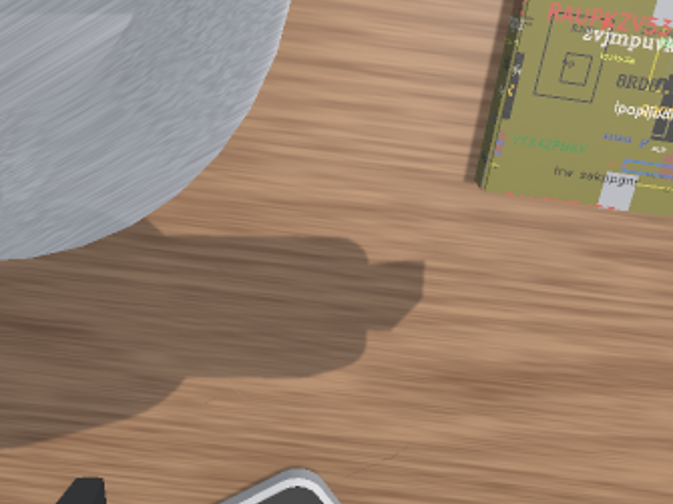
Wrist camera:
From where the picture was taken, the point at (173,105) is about 19 centimeters away.
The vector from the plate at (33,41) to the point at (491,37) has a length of 12 centimeters.
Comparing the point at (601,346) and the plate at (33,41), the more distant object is the point at (601,346).
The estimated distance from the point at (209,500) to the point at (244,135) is 13 centimeters.
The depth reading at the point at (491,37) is 20 centimeters.
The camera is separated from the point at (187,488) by 25 centimeters.
